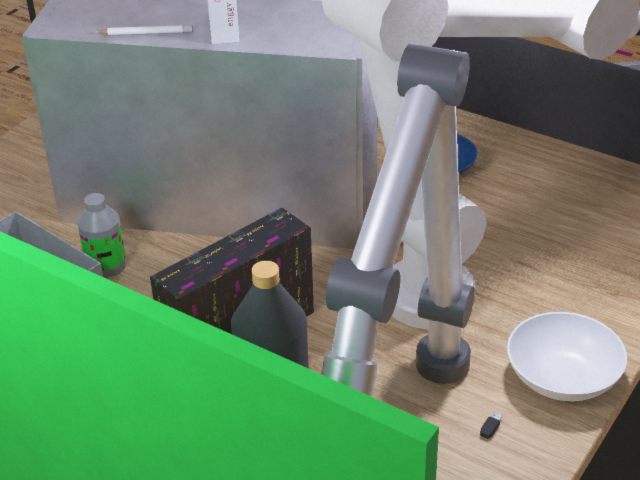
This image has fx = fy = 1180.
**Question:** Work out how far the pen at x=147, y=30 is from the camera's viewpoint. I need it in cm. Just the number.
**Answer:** 169

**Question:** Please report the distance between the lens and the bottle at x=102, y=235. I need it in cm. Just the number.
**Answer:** 174

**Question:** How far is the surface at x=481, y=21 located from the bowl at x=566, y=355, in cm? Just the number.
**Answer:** 50

